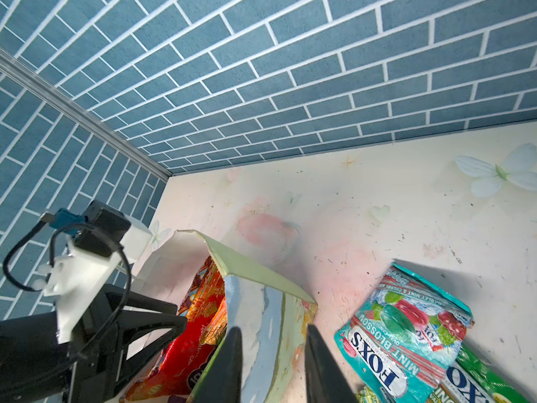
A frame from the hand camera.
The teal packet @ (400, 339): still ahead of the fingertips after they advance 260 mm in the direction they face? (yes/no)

No

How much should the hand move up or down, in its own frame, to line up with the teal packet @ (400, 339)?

It's 21.2 cm down.

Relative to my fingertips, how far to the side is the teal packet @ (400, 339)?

Should be 18.0 cm right.

